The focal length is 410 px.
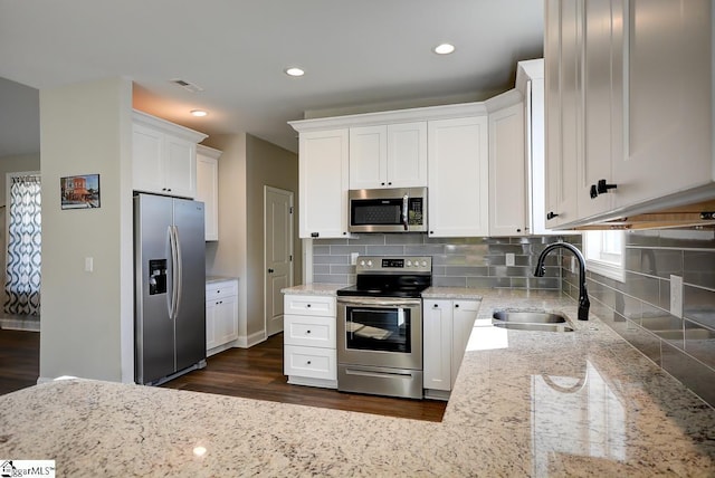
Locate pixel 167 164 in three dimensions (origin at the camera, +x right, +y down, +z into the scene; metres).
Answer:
(-1.81, -0.71, 3.93)

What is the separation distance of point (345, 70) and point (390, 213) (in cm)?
121

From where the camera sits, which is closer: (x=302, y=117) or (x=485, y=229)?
(x=485, y=229)

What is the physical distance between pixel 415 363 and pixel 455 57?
7.58 ft

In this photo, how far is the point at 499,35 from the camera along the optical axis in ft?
8.80

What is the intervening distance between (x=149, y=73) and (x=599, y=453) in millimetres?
3677

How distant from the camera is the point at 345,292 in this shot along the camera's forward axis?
3.44 m

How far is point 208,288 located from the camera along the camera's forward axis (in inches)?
174

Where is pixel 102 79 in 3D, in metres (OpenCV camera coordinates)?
(-2.07, -1.29, 3.35)

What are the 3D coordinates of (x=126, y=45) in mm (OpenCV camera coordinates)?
(-1559, -1310, 2799)

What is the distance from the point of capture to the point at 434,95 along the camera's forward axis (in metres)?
3.76

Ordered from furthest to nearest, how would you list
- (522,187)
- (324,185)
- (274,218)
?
(274,218)
(324,185)
(522,187)

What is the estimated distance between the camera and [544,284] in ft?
11.4

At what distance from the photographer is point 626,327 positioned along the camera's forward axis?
1.62 meters

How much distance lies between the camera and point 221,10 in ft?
7.81

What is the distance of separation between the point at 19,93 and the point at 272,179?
2723mm

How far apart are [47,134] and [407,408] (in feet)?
12.2

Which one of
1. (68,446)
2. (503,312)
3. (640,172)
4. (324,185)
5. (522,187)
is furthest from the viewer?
(324,185)

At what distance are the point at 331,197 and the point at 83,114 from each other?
84.8 inches

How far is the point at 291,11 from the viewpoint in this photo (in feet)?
7.87

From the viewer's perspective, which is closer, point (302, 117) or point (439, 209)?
point (439, 209)

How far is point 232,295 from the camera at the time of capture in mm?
4863

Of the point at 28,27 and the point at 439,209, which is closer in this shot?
the point at 28,27
